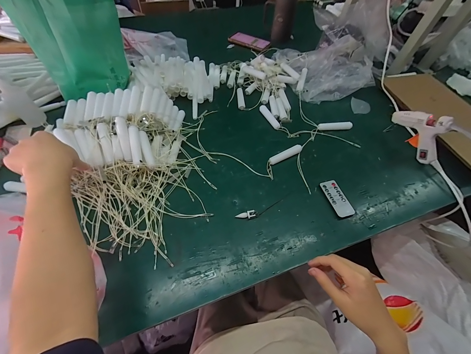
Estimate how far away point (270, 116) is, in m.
0.547
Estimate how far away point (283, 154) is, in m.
0.474
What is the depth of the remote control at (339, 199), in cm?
42.4
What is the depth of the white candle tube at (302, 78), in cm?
63.7
